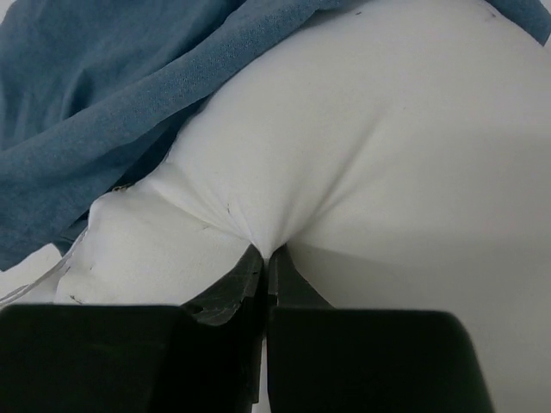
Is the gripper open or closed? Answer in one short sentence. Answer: The gripper is closed, with its tips pinching the white material.
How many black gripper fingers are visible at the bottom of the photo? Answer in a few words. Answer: Two fingers
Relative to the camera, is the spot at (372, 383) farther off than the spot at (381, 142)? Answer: Nope
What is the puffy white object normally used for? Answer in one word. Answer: Sleeping
